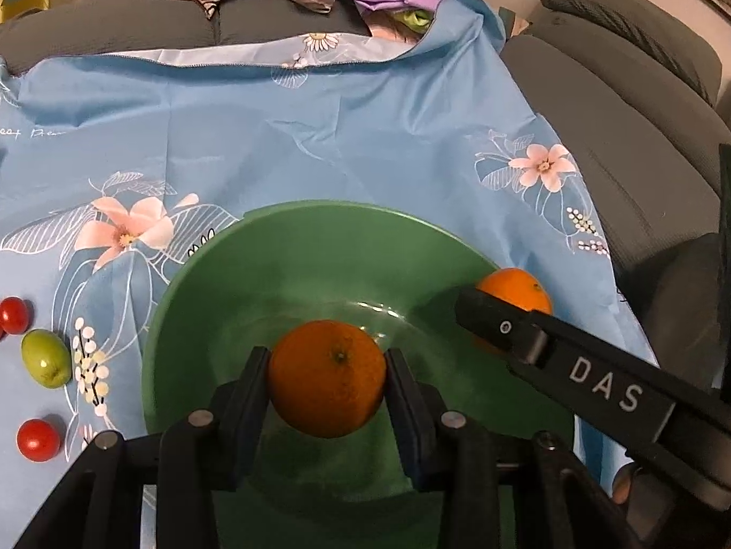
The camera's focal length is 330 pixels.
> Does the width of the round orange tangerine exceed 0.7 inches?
yes
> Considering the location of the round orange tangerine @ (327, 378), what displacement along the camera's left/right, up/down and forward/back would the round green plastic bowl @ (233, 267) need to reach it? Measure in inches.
right: 2.0; down: 1.4; back: 2.8
